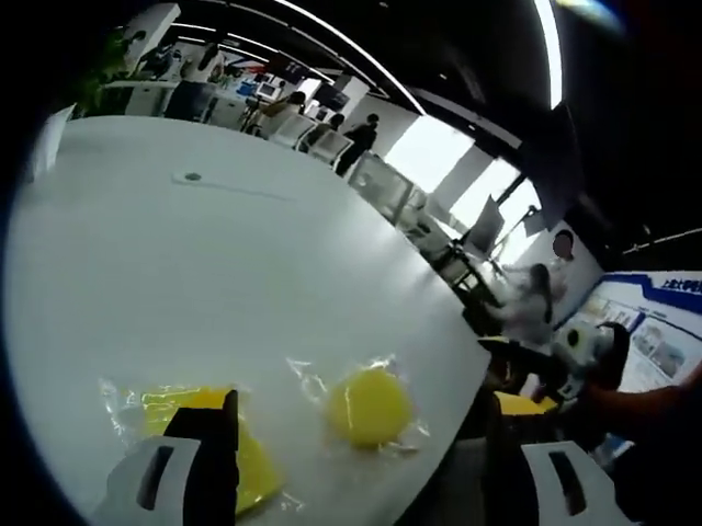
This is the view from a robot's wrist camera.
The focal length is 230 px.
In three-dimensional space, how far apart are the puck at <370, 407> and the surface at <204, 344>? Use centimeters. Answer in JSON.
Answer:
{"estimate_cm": 16.4}
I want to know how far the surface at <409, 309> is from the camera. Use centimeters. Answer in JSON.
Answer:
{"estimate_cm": 46.1}
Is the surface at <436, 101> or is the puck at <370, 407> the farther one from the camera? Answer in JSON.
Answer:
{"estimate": "surface at <436, 101>"}
